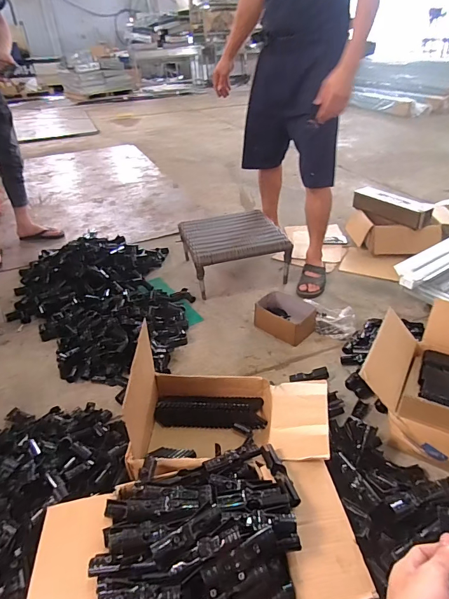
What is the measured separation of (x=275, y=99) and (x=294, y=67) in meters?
0.127

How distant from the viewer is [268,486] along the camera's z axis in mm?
741

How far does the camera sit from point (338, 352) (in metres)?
1.260

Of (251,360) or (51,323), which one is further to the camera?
(51,323)

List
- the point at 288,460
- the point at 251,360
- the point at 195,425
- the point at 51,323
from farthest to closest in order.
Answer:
the point at 51,323, the point at 251,360, the point at 195,425, the point at 288,460

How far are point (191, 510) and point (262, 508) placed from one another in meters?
0.128

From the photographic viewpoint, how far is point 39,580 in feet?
2.127

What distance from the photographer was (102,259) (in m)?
1.626

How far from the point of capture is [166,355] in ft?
4.079

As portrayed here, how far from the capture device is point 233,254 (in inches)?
58.81

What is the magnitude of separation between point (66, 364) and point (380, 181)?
2.183m

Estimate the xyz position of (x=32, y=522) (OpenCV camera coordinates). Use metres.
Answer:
(-0.395, 0.457, 0.772)

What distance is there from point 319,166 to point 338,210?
1003mm

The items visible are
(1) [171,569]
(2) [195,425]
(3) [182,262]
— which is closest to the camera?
(1) [171,569]

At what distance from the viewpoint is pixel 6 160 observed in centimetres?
188.3

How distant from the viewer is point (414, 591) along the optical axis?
1.014 ft

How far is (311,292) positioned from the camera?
1535 millimetres

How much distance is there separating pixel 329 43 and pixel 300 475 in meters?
1.276

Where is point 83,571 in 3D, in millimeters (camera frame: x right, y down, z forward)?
(-244, 472, 651)

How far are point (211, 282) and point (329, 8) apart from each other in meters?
1.019

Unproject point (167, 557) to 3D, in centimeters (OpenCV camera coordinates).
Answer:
(-9.3, 42.0, 61.2)

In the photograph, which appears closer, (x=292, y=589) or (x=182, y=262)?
(x=292, y=589)

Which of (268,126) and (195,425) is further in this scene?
(268,126)
